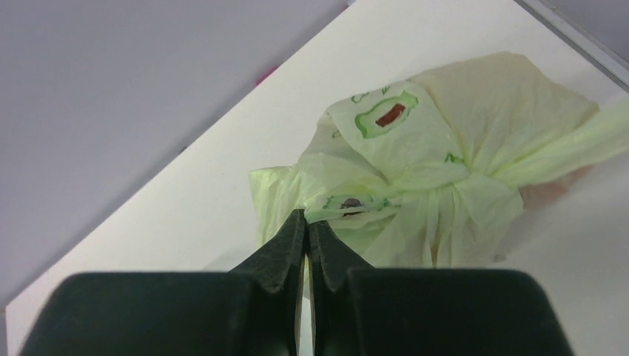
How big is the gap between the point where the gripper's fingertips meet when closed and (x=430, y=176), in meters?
0.093

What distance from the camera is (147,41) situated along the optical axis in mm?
391

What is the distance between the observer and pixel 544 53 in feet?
1.104

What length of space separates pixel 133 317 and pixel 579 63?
42.9 cm

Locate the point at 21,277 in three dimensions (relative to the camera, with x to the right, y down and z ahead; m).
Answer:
(-0.618, 0.211, 0.675)

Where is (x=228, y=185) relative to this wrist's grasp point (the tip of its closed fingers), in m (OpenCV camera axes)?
(-0.127, -0.007, 0.349)

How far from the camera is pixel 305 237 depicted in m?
0.109

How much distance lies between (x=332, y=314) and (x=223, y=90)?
0.513 m

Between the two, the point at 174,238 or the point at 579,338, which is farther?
the point at 174,238

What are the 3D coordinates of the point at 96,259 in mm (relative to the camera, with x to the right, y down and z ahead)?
(-413, 158, 609)

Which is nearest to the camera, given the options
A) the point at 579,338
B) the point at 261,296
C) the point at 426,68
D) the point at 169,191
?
the point at 261,296

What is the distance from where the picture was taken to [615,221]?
282mm

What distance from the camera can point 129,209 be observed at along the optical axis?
0.595 meters

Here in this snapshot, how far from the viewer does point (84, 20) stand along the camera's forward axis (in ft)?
1.122

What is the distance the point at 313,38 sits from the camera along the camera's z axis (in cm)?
48.3

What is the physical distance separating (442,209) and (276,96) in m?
0.345

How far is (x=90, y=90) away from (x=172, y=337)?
484 millimetres

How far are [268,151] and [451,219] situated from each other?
310 millimetres

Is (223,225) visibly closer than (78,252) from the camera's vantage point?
Yes

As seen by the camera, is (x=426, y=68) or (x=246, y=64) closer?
(x=426, y=68)

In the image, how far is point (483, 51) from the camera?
0.366 metres

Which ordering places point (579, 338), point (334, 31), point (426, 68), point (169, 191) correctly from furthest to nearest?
point (169, 191)
point (334, 31)
point (426, 68)
point (579, 338)

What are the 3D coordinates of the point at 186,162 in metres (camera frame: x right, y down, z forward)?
(-0.215, -0.027, 0.551)

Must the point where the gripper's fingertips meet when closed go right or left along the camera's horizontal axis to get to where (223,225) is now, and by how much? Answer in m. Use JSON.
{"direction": "left", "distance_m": 0.130}

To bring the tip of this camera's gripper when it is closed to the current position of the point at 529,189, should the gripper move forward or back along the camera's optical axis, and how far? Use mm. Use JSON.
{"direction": "forward", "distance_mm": 166}

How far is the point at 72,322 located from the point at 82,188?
634mm

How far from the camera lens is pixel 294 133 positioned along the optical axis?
1.513ft
